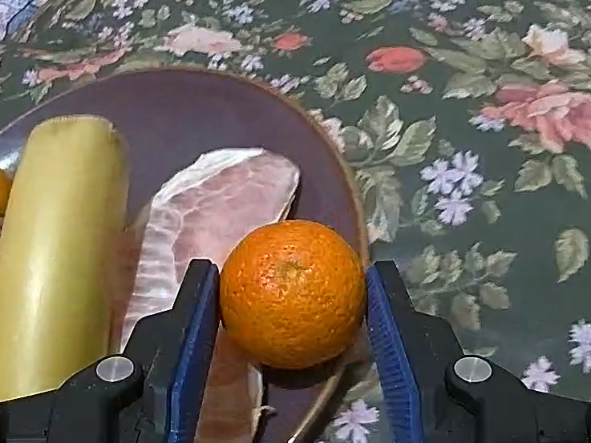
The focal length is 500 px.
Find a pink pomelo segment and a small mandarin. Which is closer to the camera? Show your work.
Pink pomelo segment: pixel (215, 203), depth ≈ 15.7 cm
Small mandarin: pixel (293, 294), depth ≈ 10.6 cm
Depths: 10.6 < 15.7
Closer to the camera: small mandarin
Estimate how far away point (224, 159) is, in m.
0.175
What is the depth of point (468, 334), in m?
0.133
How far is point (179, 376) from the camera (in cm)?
7.6
